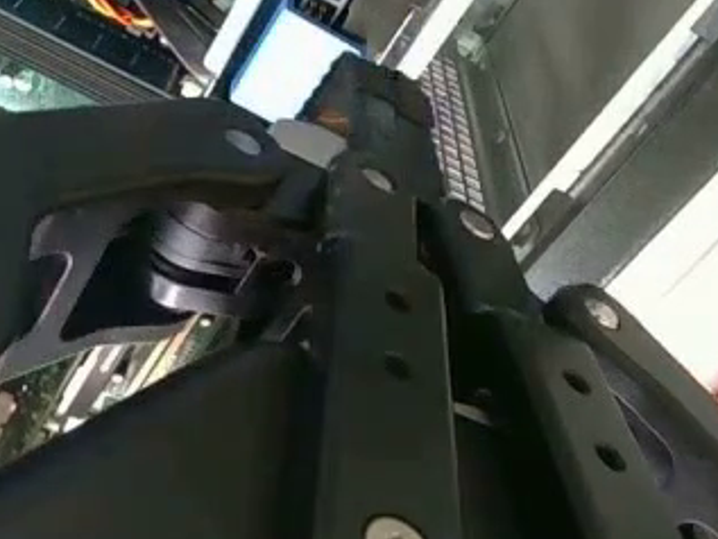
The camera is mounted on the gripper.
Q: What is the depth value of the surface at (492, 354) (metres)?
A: about 0.104 metres
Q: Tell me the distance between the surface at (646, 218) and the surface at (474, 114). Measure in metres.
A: about 0.121 metres
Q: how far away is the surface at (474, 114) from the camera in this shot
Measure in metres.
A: about 0.312 metres
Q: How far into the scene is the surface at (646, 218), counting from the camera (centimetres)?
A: about 20.2 centimetres
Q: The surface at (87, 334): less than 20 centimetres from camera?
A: yes
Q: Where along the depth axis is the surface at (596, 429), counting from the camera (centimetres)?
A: about 9.1 centimetres
